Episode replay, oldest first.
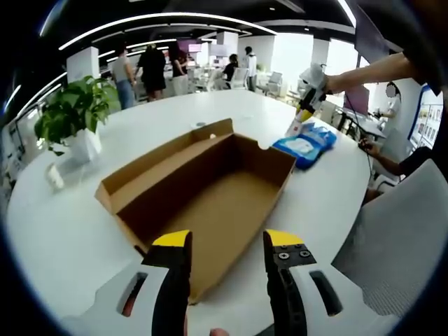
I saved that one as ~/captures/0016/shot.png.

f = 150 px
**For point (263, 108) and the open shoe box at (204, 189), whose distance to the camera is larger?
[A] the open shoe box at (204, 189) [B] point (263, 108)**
[B]

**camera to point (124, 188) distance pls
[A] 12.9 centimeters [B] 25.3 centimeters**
[B]

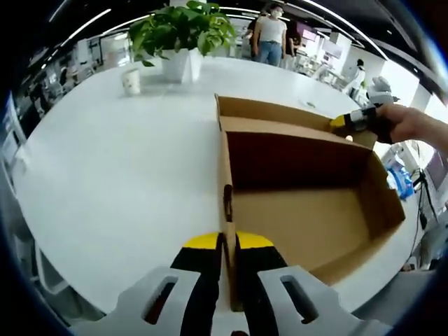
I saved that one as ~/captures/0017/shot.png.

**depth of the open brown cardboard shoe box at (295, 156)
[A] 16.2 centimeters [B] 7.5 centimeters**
[A]

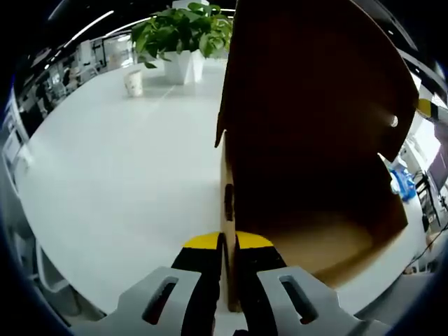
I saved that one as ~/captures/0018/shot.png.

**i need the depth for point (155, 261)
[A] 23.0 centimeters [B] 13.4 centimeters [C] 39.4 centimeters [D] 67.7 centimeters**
[B]

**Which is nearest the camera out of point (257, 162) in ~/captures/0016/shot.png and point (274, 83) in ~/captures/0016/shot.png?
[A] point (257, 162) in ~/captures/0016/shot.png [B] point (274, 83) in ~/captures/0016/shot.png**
[A]

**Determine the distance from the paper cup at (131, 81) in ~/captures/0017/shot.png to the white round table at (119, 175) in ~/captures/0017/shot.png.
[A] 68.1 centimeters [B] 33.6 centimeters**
[B]

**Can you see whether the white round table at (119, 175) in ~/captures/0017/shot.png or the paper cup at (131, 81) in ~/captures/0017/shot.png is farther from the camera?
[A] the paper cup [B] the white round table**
[A]

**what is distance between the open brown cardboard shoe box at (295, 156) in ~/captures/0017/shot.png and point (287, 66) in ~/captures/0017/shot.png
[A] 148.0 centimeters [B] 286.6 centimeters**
[B]

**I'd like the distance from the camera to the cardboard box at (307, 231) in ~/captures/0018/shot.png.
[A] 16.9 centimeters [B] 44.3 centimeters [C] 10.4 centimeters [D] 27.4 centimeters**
[A]

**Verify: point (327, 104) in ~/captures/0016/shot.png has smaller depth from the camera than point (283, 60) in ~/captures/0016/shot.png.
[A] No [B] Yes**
[B]

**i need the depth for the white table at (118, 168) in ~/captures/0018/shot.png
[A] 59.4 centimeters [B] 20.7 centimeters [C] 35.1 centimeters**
[B]

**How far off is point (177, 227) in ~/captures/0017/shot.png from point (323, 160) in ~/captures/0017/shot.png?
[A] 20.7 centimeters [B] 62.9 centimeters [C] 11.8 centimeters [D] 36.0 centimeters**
[A]

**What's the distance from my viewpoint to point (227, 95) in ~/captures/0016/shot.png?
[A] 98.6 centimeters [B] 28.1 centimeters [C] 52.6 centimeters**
[A]

